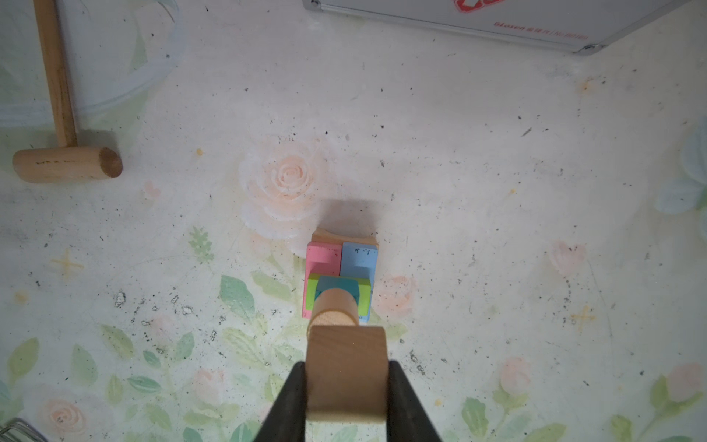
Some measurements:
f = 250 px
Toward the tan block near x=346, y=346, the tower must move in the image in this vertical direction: down.
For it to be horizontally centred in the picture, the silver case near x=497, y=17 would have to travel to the left.
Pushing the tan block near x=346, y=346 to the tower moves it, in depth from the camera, farther
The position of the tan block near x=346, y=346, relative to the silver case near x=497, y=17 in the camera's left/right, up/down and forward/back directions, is 4.5 inches to the left, 7.6 inches down and 3.7 inches back.
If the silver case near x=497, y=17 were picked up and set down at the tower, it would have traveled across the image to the left.
